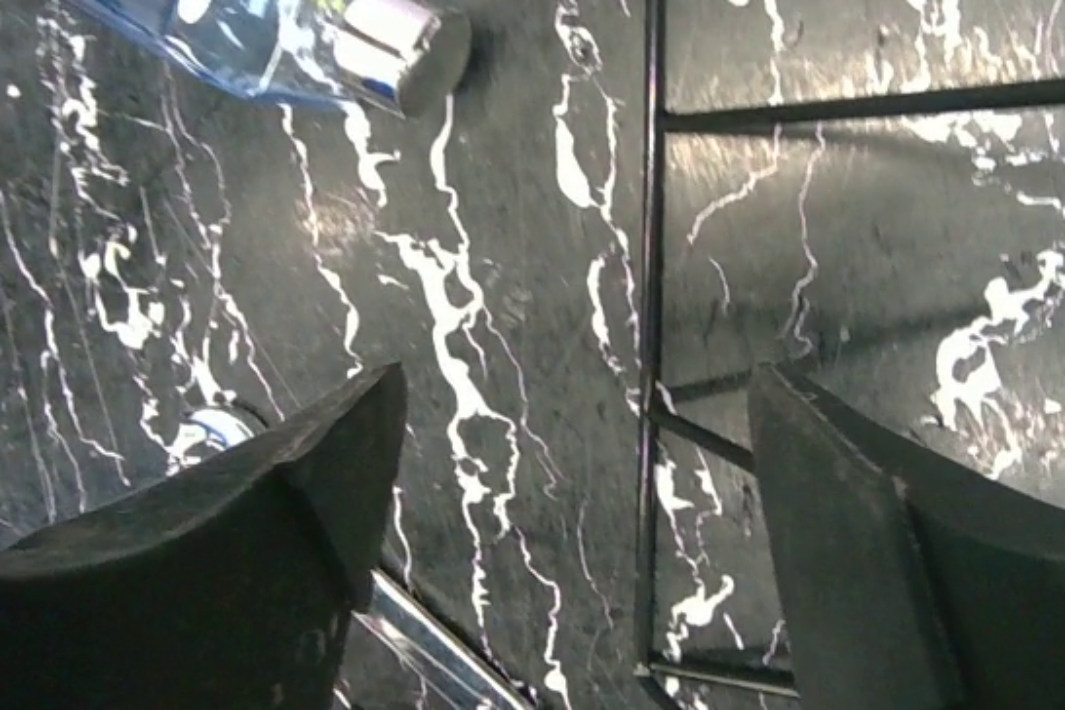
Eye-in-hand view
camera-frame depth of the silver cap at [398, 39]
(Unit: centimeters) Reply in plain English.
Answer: The silver cap at [398, 39] appears at a camera distance of 21.9cm.
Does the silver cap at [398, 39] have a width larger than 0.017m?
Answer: Yep.
